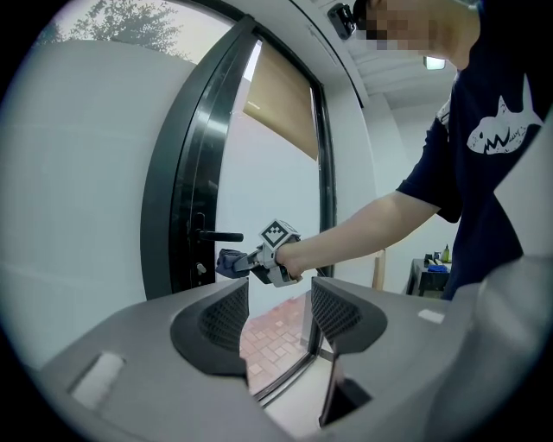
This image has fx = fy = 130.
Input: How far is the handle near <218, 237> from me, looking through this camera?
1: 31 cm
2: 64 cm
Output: 1
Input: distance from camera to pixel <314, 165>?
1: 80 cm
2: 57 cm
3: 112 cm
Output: 1
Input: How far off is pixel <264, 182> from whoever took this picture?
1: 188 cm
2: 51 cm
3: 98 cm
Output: 2
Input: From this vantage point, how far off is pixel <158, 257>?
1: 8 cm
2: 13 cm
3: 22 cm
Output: 3
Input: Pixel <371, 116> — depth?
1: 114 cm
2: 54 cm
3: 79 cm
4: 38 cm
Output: 1
